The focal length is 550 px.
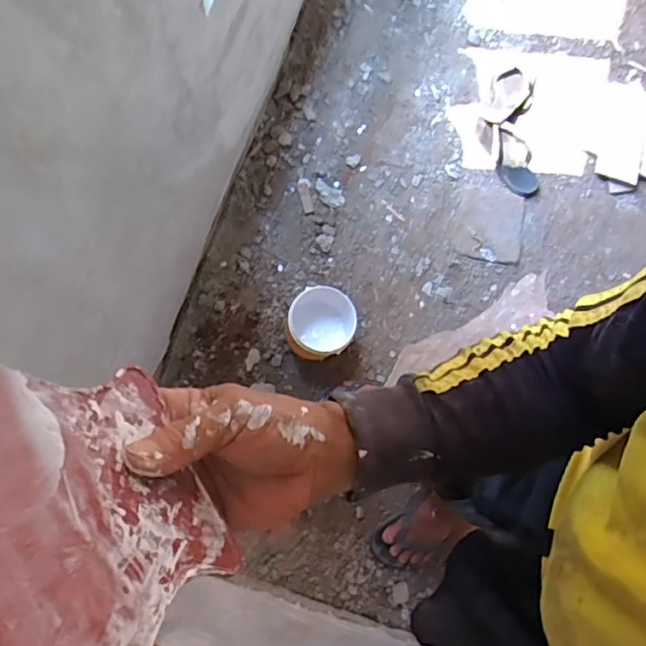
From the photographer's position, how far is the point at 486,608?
0.631 m

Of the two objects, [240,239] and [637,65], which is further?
[637,65]

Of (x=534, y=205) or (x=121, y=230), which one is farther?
(x=534, y=205)

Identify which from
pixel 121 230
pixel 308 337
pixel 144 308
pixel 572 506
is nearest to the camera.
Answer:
pixel 572 506

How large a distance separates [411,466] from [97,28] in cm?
51.9

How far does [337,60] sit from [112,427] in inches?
55.98

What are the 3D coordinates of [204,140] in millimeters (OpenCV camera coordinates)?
(-215, -331, 1004)

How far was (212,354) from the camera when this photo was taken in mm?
1326

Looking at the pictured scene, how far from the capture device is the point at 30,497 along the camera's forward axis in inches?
9.63

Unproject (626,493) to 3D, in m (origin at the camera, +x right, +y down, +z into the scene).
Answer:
(0.174, 0.097, 0.318)

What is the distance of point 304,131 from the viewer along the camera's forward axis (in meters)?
1.463

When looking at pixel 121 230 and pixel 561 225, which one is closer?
pixel 121 230

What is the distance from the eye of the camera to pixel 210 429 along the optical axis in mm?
307

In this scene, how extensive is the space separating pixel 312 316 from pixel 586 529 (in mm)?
996

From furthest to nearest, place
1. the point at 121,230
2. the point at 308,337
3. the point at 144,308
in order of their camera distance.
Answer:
the point at 308,337 → the point at 144,308 → the point at 121,230

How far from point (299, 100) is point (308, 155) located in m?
0.155

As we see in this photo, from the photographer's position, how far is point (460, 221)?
56.46 inches

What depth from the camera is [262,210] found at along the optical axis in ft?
4.647

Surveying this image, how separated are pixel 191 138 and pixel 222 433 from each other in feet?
2.444

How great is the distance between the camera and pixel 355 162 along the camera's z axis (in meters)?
1.453

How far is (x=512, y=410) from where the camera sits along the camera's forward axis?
388mm

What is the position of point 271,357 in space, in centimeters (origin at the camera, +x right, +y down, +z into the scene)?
(-12.6, 8.4, 135.5)

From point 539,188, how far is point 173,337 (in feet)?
3.355
